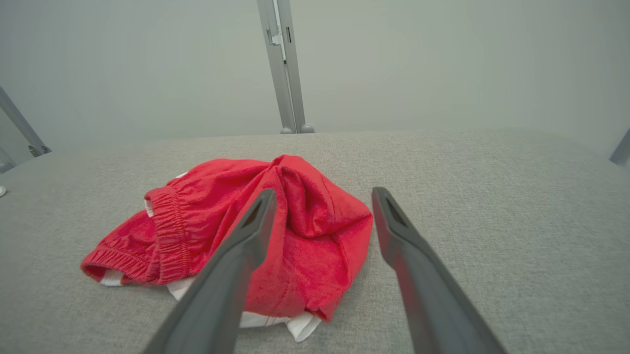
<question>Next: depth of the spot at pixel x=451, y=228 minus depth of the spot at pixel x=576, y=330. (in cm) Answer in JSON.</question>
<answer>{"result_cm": 7.2}</answer>
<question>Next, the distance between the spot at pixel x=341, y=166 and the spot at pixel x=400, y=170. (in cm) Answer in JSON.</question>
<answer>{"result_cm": 7.2}</answer>
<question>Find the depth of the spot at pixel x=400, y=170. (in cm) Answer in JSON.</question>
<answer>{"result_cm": 29.4}</answer>
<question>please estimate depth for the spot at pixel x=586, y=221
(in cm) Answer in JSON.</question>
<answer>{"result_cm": 21.3}</answer>
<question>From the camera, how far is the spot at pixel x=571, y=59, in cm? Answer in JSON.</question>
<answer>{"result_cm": 56.8}</answer>
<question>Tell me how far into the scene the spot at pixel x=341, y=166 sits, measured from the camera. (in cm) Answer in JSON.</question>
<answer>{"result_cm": 31.3}</answer>
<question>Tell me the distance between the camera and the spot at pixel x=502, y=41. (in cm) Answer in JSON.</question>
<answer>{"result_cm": 56.6}</answer>
